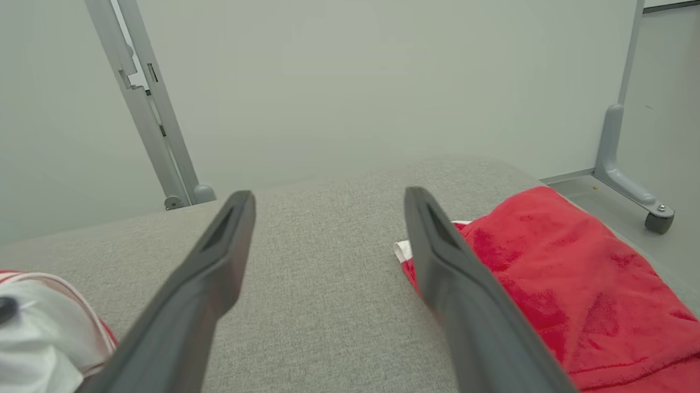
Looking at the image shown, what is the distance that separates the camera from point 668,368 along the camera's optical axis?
0.22 m

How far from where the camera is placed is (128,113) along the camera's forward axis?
0.66 m

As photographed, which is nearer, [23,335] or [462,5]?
[23,335]

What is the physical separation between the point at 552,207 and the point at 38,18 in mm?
775

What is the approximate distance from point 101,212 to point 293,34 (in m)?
0.53

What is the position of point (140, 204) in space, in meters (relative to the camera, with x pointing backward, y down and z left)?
(-0.752, 0.018, 0.435)

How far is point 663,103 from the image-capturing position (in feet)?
4.84

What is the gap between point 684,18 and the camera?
8.273 ft

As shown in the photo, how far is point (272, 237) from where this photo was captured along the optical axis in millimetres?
377

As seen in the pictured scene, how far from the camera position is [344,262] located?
334 mm

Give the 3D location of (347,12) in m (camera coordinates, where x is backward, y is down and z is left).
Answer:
(-0.671, -0.334, 0.004)

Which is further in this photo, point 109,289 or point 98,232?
point 98,232

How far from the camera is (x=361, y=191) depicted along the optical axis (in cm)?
44.5

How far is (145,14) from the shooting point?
0.60m

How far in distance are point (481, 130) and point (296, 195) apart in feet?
1.80

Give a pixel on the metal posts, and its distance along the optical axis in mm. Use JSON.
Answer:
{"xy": [132, 64], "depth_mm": 628}

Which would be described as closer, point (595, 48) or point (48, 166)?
point (48, 166)

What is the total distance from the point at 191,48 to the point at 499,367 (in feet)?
2.35
